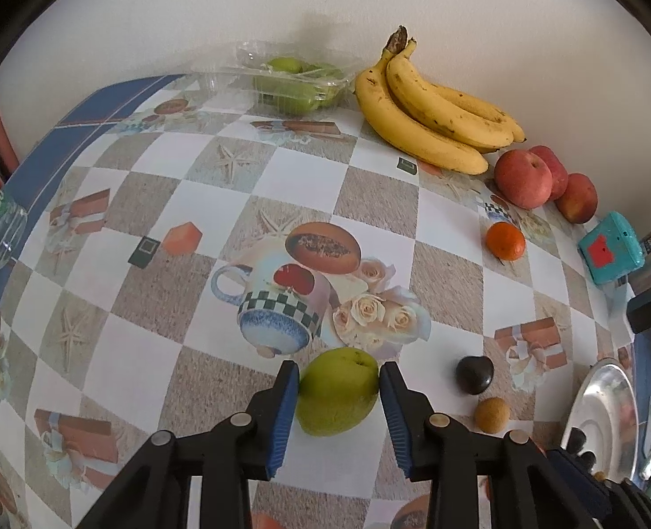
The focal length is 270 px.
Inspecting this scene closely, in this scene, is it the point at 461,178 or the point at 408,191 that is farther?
the point at 461,178

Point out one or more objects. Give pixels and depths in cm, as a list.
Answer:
- green fruit (337, 391): 11.0 cm
- patterned tablecloth (446, 278): 19.5 cm

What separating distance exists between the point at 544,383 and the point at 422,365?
130 mm

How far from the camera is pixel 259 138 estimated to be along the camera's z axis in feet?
0.795

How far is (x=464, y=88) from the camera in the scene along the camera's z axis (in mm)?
290

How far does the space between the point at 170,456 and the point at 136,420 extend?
0.331 feet

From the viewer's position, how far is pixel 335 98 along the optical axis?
10.68 inches

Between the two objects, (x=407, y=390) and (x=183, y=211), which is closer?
(x=407, y=390)

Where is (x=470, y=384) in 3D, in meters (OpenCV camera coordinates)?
(0.094, 0.075, 0.145)

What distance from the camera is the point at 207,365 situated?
14.3 centimetres

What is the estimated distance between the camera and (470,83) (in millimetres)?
281

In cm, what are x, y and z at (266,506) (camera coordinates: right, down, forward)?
(-3.5, 13.3, 10.5)

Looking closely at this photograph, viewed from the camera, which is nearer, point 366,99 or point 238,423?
point 238,423

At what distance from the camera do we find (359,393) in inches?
4.36

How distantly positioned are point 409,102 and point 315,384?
269 mm

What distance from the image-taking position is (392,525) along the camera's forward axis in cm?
10.4

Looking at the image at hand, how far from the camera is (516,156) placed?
236mm

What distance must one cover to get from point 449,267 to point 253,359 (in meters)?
0.159
